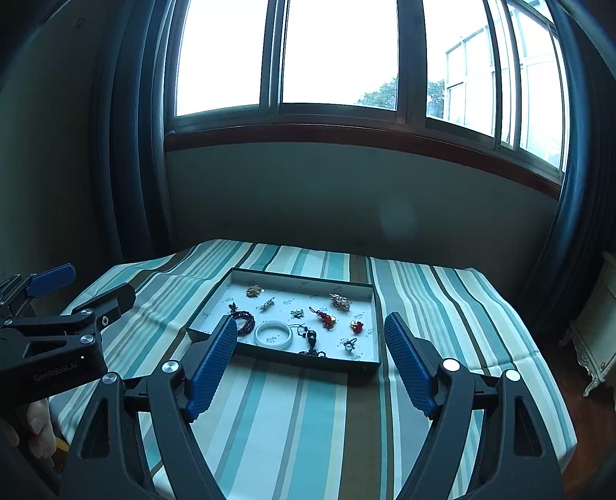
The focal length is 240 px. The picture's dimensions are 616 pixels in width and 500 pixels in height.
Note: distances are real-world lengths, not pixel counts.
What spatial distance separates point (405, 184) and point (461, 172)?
24.8cm

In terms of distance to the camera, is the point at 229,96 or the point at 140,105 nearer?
the point at 140,105

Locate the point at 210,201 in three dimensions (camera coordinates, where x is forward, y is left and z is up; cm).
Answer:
(94.1, 43.5, 24.8)

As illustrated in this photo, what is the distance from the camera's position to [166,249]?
0.970m

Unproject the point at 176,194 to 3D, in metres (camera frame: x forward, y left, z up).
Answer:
(0.942, 0.625, 0.299)

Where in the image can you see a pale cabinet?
(601, 326)

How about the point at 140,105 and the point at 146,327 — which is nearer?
the point at 146,327

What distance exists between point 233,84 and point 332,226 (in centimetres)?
78.6

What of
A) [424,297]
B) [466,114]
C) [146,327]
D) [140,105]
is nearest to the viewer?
[146,327]

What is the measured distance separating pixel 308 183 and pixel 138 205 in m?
0.703

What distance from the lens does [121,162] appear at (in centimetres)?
64.7

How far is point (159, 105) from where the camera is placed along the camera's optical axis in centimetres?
69.2

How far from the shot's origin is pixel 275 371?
0.338m

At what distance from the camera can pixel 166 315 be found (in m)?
0.418

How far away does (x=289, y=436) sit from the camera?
0.242 meters

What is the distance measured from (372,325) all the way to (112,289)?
0.418 metres

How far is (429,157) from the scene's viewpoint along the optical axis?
740 millimetres

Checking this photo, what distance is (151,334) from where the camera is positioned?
36.8 centimetres
